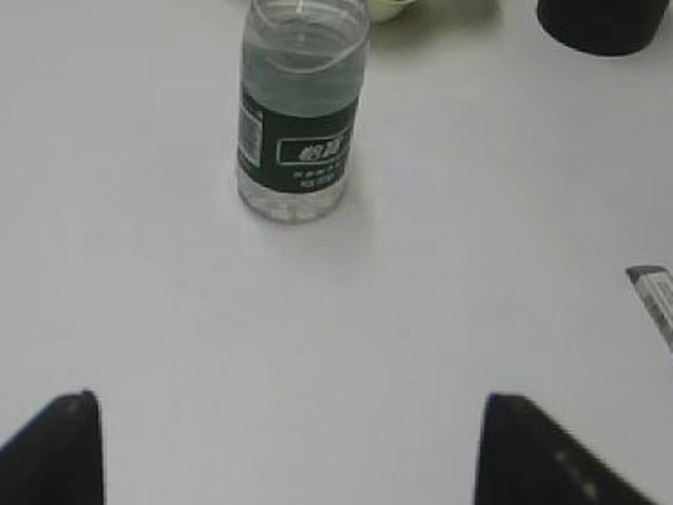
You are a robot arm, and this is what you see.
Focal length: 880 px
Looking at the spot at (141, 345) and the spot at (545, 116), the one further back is the spot at (545, 116).
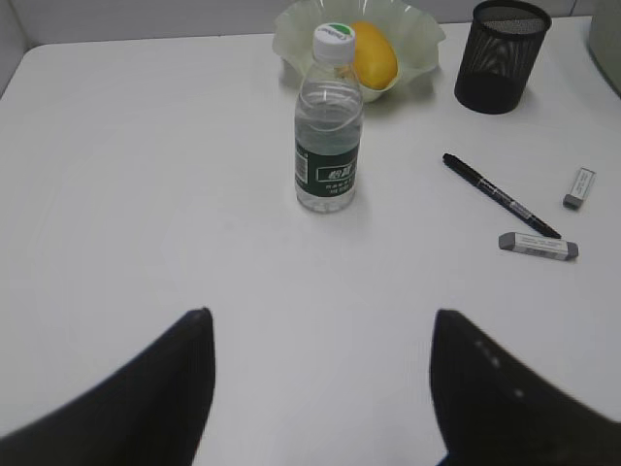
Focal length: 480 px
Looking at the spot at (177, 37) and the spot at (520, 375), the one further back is the spot at (177, 37).
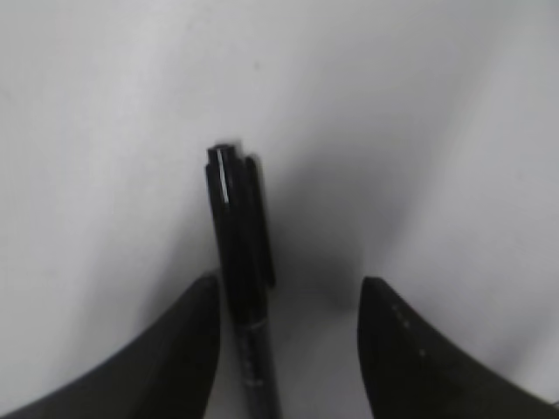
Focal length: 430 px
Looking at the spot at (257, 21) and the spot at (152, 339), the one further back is the spot at (257, 21).
